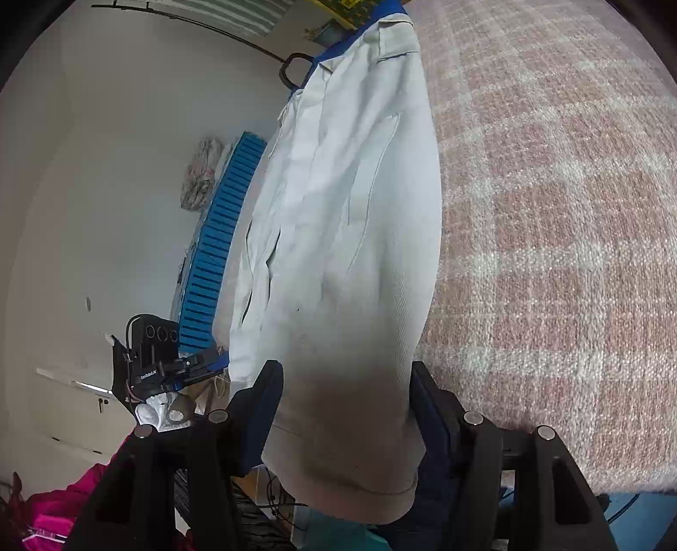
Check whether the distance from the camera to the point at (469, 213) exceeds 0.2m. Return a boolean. false
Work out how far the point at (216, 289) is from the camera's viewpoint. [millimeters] About 1799mm.
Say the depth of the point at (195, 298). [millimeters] Around 1689mm.
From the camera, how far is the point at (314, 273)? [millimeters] Around 195mm.
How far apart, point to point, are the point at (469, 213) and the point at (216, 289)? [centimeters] roughly 193.1cm
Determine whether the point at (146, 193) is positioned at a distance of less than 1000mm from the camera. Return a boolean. false
